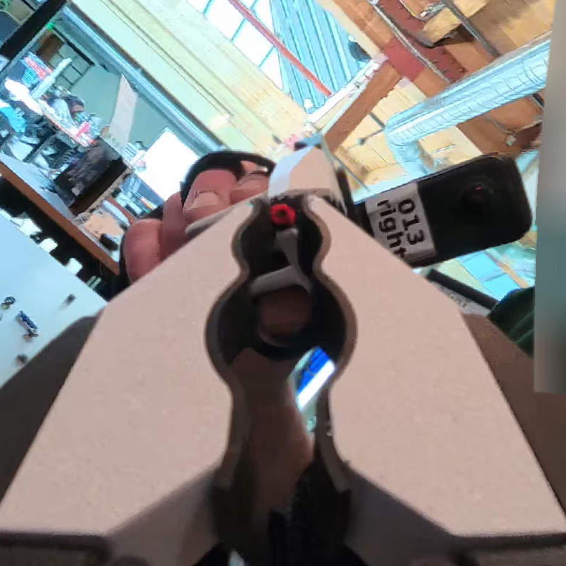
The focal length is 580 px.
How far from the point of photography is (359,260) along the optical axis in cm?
10.8

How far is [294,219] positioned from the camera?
146mm

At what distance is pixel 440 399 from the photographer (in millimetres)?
80

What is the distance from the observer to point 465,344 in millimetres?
89

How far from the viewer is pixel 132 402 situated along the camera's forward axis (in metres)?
0.080

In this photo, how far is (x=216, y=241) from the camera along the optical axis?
0.372ft

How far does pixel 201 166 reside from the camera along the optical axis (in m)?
0.247

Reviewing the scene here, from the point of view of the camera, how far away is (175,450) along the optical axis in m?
0.073
